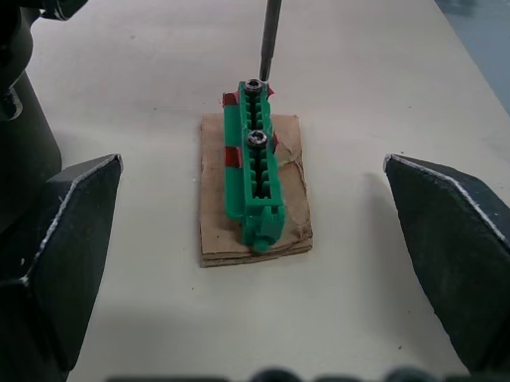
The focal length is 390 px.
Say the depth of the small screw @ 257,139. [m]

0.090 m

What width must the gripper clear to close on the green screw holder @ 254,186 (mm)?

13 mm

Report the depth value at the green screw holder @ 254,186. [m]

0.090 m

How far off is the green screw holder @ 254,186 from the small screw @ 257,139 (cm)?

1.1 cm

